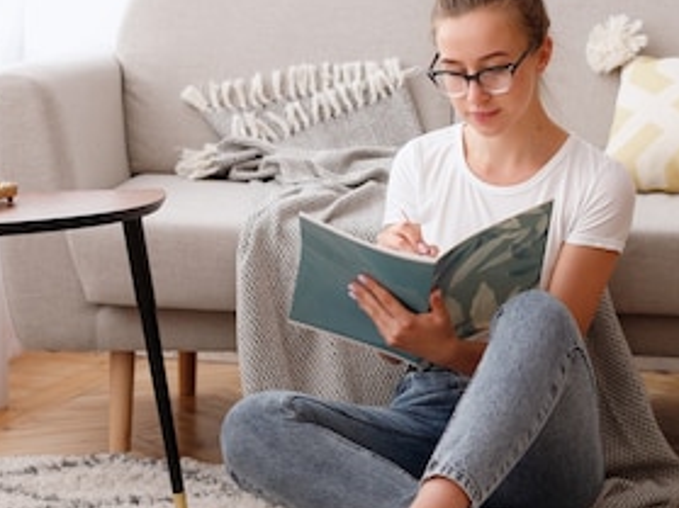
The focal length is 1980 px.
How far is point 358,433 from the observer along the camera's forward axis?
2693 mm

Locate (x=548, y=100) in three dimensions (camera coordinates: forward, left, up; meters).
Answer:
(3.68, -0.39, 0.29)

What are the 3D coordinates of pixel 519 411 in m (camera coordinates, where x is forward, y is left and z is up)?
(2.43, -0.22, -0.19)

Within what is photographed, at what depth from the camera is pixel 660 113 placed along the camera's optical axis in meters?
3.48

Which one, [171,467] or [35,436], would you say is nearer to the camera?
[171,467]

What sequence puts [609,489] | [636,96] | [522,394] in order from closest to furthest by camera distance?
1. [522,394]
2. [609,489]
3. [636,96]

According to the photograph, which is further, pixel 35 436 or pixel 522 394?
pixel 35 436

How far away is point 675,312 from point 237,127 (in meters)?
0.94

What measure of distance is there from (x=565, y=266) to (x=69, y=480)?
0.94m

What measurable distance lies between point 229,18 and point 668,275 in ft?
3.57

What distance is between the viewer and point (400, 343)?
2.52 metres

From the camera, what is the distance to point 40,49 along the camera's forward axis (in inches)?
173

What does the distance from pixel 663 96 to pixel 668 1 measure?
277 millimetres

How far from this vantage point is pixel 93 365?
418cm

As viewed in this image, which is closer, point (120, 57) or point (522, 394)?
point (522, 394)

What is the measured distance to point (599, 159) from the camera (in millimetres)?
2725

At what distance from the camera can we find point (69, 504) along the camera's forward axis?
3.01m

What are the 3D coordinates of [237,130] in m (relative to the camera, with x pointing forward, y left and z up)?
(3.65, 0.19, 0.23)

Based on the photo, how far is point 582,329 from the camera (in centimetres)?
265

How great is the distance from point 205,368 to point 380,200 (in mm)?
1023

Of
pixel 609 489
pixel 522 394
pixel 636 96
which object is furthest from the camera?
pixel 636 96

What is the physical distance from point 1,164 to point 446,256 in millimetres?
1073

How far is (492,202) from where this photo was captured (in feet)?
8.94
